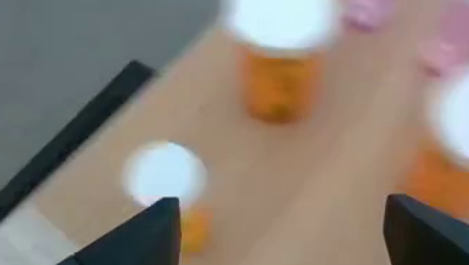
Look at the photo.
Q1. The gripper must shift which way to line up with the small orange medicine bottle near (165, 174), left or right?
A1. left

Q2. What is the remaining forward travel for the fingers to reach the white cap near (282, 9)? [cm]
A2. 10.6

Q3. Tell me how much farther the gripper must advance to line up with the small orange medicine bottle near (165, 174). [cm]
A3. 5.3

Q4. Estimate the vertical offset, in the tool frame, from the end-effector axis to the white cap near (282, 9). [cm] Use signs: + is down.
A4. -3.9

